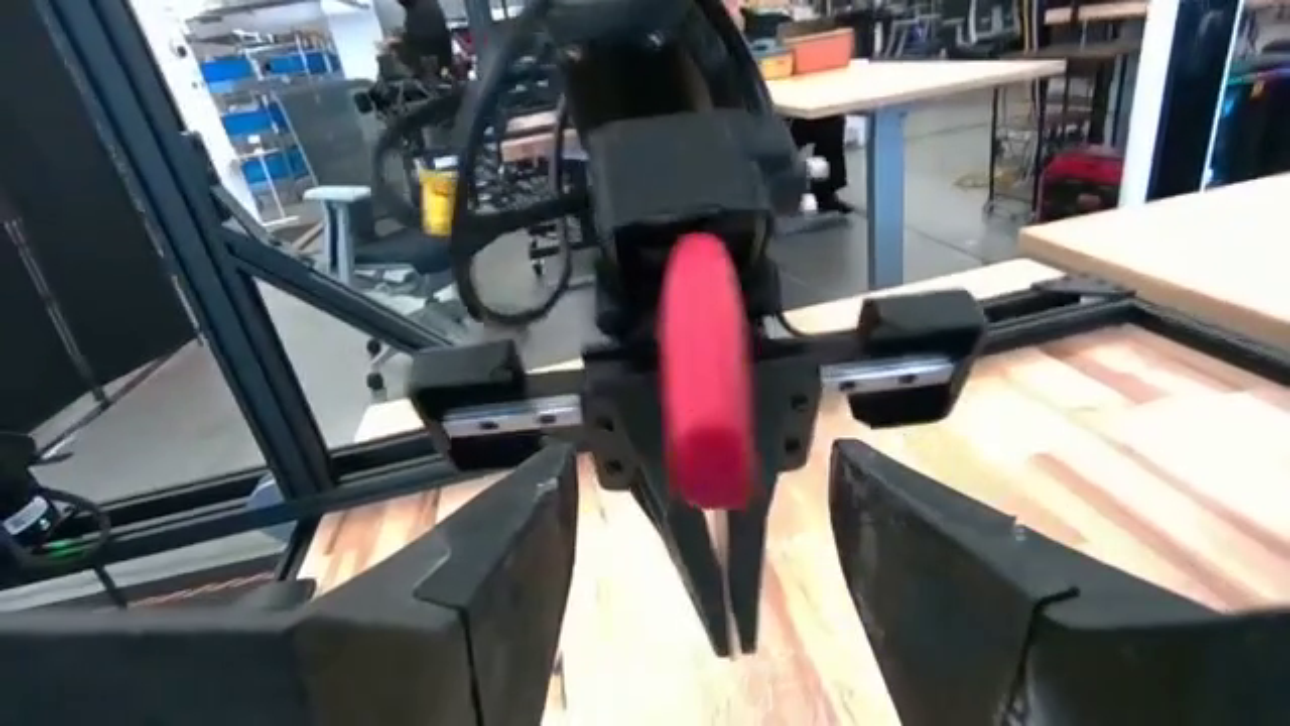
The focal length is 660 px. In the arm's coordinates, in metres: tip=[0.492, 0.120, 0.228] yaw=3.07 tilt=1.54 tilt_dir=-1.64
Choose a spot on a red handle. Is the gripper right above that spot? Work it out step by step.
Red handle: pixel (706, 394)
Spot straight below the gripper: (706, 469)
Error right in the picture ≈ 0.002 m
Error up in the picture ≈ 0.005 m
Picture right, in the arm's axes = (cos(yaw), sin(yaw)) = (cos(3.07), sin(3.07)) = (-0.997, 0.072)
Picture up, in the arm's axes = (-sin(yaw), cos(yaw)) = (-0.072, -0.997)
Move = error right × picture right + error up × picture up = 0.002 × (-0.997, 0.072) + 0.005 × (-0.072, -0.997) = (-0.002, -0.005) m
Goal = tip + move = (0.492, 0.120) + (-0.002, -0.005) = (0.490, 0.115) m
Length of the move = √((-0.002)² + (-0.005)²) = 0.005 m
Lined up (within 0.02 m)? 0.005 < 0.02, so yes
